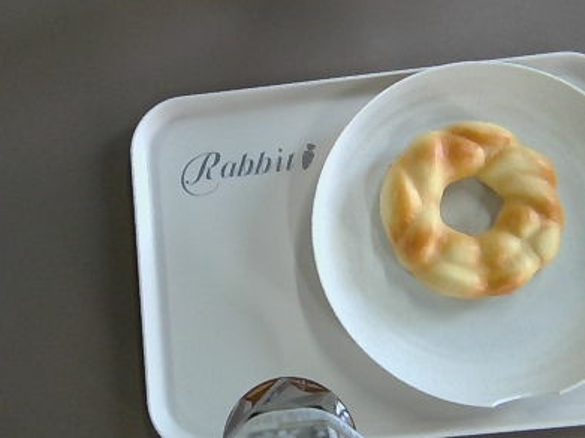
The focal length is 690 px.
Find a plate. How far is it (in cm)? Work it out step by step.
Pixel: (536, 341)
Edges: (454, 65), (520, 396)
Size in pixels = sqrt((520 - 454)^2 + (396 - 65)^2) = 338 px
Real size: about 19.8 cm
Distance = focal length * real size / size in pixels = 690 * 19.8 / 338 = 40.4 cm
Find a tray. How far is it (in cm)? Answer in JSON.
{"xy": [226, 163], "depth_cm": 44.7}
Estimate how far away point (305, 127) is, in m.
0.446
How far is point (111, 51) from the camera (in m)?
0.467
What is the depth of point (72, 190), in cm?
45.3
